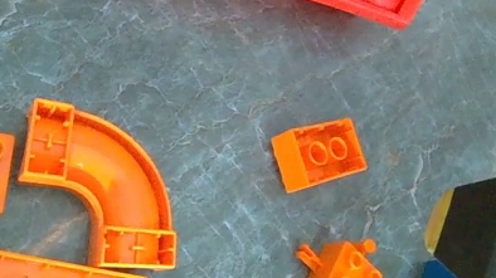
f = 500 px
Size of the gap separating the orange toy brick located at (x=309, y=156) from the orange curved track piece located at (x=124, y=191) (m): 0.072
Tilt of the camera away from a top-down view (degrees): 38
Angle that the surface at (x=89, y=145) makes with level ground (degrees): 7
